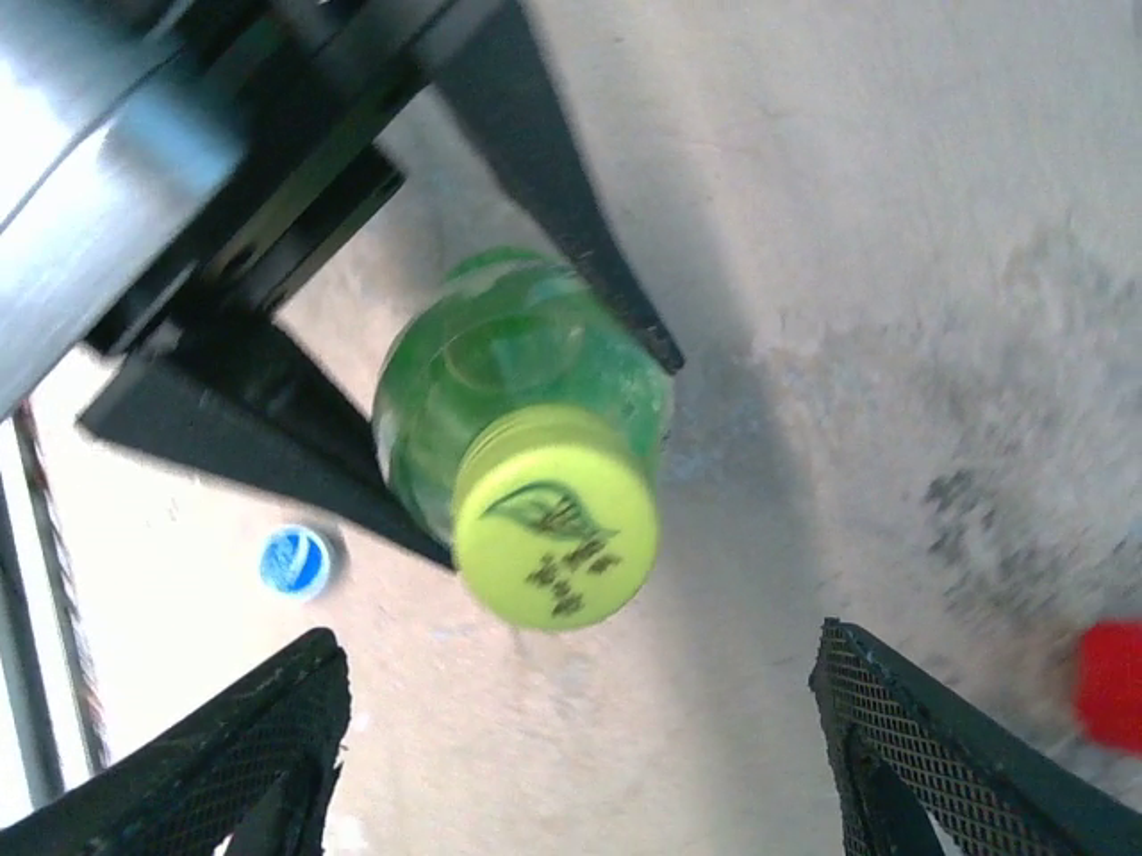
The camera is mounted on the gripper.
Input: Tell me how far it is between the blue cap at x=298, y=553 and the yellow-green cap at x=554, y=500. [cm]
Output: Around 21.0 cm, point to point.
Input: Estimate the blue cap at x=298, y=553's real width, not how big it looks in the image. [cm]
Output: Roughly 2.7 cm.
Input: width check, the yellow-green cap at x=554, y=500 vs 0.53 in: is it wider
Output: Yes.
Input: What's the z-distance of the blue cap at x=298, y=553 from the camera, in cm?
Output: 27.3 cm, roughly.
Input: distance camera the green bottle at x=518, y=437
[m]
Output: Approximately 0.098 m.
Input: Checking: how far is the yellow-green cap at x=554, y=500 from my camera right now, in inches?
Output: Estimated at 3.7 in.
